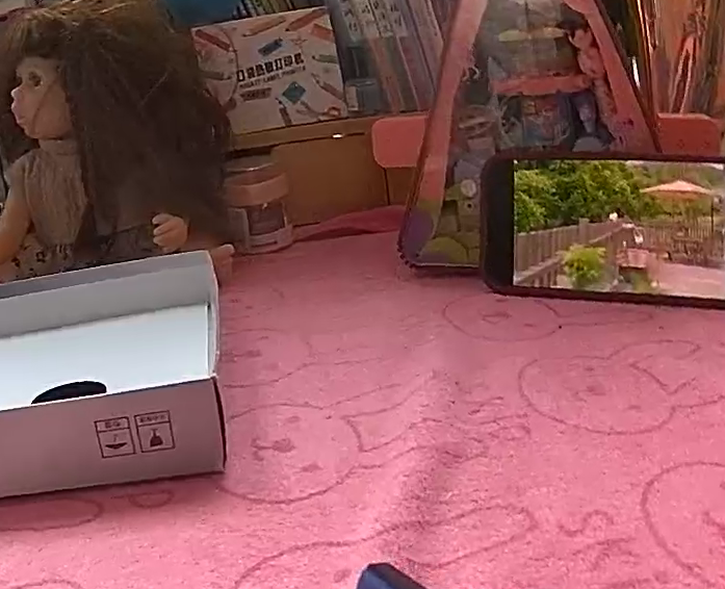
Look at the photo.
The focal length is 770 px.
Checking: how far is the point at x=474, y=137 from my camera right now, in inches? 18.3
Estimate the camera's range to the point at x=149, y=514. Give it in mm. 241
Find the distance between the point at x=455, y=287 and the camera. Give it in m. 0.465
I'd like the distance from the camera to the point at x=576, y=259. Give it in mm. 422
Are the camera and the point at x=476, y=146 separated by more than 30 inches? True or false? false
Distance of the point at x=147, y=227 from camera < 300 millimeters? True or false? false
